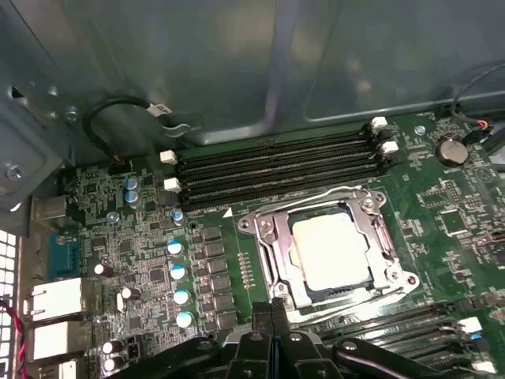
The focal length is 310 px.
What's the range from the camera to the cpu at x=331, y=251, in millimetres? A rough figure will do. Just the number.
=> 190
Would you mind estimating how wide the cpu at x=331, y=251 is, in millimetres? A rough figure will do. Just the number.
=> 47
